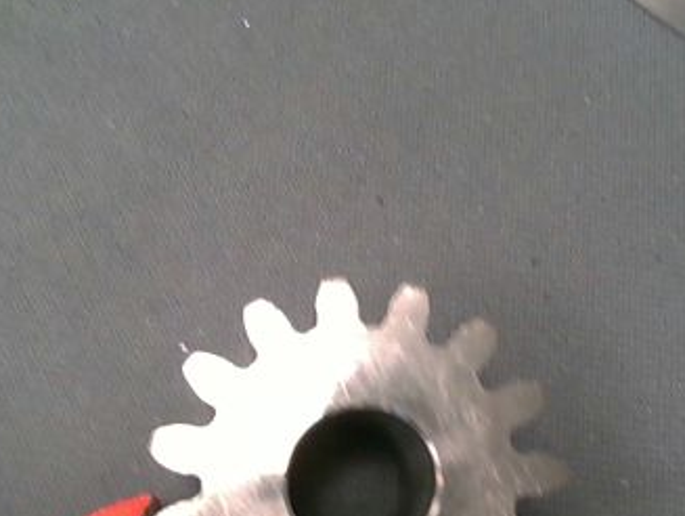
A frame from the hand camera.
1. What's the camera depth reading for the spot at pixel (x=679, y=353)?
10.9 centimeters.
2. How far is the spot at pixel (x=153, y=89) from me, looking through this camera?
11.4 centimeters.
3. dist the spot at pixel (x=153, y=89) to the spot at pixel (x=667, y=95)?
7.3 centimeters.
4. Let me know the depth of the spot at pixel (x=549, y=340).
10.8 centimeters.
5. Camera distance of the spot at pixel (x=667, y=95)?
12.0 centimeters.
